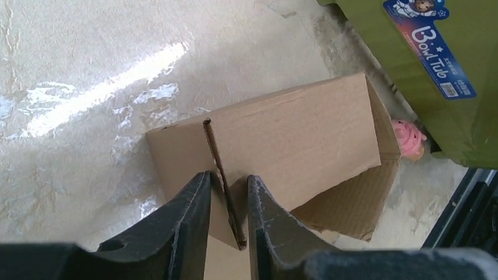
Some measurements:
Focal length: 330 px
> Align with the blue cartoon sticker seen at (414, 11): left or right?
My answer: right.
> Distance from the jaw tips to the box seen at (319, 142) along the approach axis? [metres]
Close to 0.028 m.
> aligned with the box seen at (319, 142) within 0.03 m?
No.
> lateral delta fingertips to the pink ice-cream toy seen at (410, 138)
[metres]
0.176 m to the right or so.
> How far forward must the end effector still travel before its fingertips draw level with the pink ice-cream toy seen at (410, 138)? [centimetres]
That'd be 12.8 cm.
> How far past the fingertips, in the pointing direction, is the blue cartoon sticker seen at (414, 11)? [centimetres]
Something like 15.8 cm.
